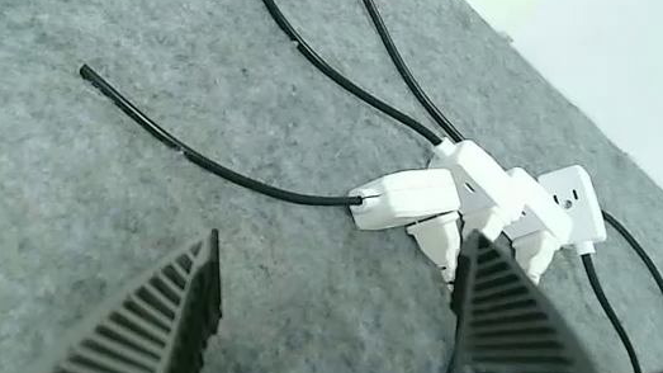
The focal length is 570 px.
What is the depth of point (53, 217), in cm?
18.1
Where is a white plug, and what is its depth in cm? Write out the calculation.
Pixel: (568, 184)
Edges: (560, 170), (594, 247)
Apparent size = sqrt((594 - 560)^2 + (247 - 170)^2) = 84 px
Real size ≈ 5.3 cm
Distance from the camera = focal length * real size / apparent size = 570 * 5.3 / 84 = 36.0 cm
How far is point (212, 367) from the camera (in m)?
0.19
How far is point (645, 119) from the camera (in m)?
0.50
